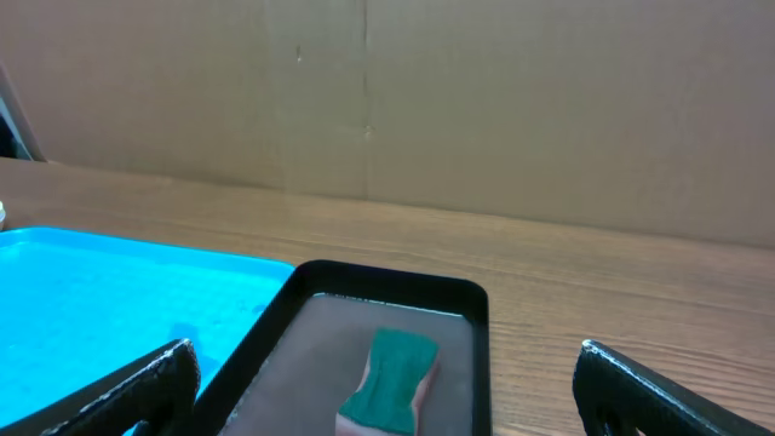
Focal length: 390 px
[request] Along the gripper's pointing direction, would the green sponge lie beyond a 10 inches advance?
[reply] Nope.
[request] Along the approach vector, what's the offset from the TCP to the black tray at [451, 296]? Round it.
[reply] Approx. 10 inches.
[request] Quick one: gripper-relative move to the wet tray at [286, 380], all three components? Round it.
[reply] Left by 3 inches; down by 7 inches; forward by 6 inches.
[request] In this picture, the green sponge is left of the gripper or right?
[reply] Right.
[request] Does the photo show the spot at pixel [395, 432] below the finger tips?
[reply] Yep.
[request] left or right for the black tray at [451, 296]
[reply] Right.
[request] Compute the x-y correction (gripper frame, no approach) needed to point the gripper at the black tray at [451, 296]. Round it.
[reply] Right by 3 inches; down by 6 inches.
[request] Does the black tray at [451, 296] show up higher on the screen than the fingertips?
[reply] Yep.
